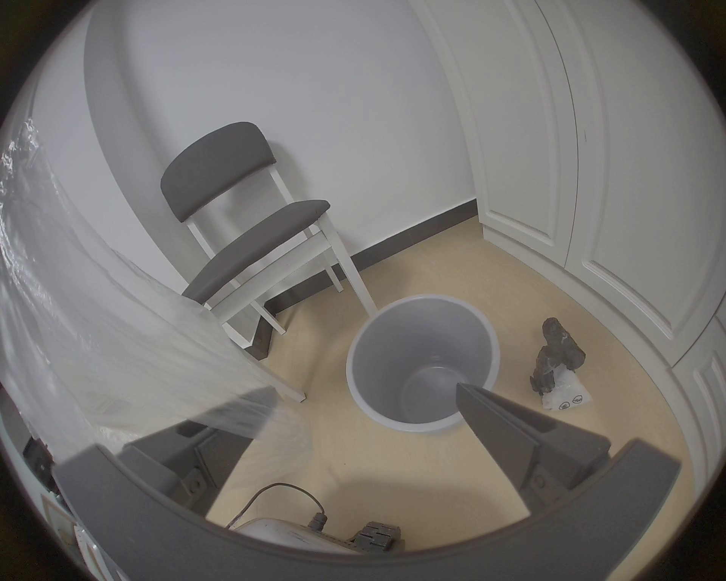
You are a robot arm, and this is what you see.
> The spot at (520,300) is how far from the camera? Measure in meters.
around 0.492 m
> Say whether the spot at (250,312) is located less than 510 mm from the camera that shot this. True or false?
false
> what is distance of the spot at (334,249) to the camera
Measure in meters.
around 0.414 m
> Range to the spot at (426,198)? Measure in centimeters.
around 83.2 cm
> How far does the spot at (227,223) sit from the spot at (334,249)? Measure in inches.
around 24.3 in
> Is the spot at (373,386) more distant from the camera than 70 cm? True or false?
false
